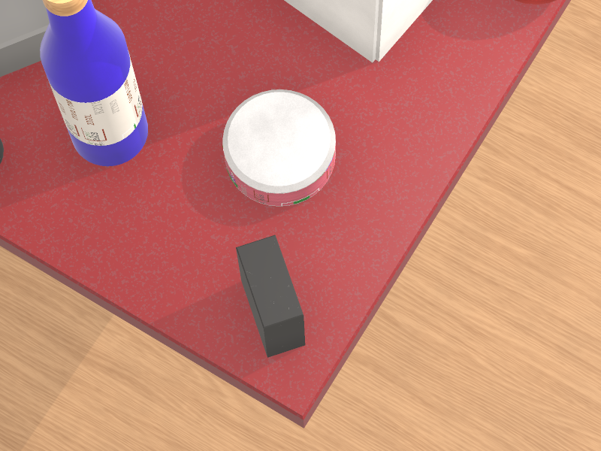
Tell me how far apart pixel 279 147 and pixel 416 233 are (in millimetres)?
122

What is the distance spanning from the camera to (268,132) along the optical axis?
116.0 centimetres

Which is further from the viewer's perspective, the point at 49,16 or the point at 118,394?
the point at 118,394

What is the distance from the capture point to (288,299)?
107.1cm

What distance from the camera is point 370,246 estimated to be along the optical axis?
116.3cm

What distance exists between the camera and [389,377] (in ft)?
6.013

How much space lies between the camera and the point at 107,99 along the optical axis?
1.086 meters

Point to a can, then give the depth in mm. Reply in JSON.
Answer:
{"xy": [279, 147], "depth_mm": 1155}

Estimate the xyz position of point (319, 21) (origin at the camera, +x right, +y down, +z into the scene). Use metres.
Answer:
(0.015, -0.161, 1.223)

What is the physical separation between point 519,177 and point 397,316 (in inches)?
9.39

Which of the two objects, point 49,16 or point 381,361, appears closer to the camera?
point 49,16

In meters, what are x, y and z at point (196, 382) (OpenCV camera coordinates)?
(-0.123, 0.187, 1.834)

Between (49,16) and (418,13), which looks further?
(418,13)

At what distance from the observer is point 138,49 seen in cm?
122.5

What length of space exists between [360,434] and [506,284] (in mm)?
257

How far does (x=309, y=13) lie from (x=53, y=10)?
0.287 metres

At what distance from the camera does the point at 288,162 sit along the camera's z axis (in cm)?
115.1

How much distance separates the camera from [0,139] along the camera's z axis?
117.4cm
